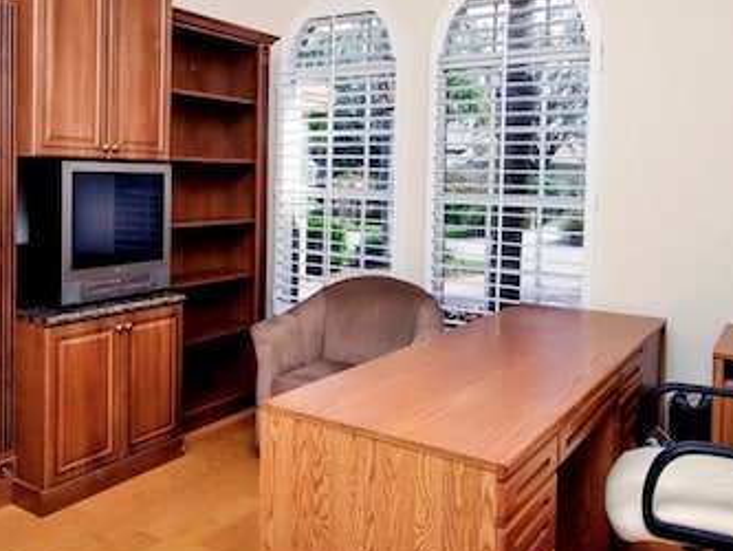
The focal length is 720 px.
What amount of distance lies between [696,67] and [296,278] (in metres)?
2.53

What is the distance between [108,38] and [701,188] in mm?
2772

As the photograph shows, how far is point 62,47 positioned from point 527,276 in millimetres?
2500

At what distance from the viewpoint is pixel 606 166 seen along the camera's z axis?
360 centimetres

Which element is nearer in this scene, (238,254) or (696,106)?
(696,106)

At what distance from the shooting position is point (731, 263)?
3.40 metres

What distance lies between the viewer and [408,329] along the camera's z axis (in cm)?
381

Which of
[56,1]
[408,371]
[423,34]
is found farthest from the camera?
[423,34]

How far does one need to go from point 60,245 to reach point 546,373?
1.99 metres

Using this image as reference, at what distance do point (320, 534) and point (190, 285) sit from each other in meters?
2.25

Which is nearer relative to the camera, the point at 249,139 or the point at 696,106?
the point at 696,106

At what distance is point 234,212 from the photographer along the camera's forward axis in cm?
449

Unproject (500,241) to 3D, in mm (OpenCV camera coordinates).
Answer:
(699, -191, 3886)

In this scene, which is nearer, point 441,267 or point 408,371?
point 408,371

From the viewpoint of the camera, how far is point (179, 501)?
3192 mm

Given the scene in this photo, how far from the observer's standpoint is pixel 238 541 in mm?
2886

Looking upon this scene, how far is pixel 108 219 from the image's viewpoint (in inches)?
126

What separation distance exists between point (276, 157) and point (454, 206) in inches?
50.0

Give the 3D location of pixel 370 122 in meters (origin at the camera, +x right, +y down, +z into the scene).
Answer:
(0.02, -0.91, 4.20)

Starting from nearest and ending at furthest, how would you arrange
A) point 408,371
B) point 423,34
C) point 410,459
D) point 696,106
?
point 410,459 < point 408,371 < point 696,106 < point 423,34

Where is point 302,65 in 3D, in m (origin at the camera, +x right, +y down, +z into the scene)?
(-0.41, -1.34, 4.49)

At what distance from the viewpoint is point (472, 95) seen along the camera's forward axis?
12.7ft

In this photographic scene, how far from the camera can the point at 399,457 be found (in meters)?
1.78
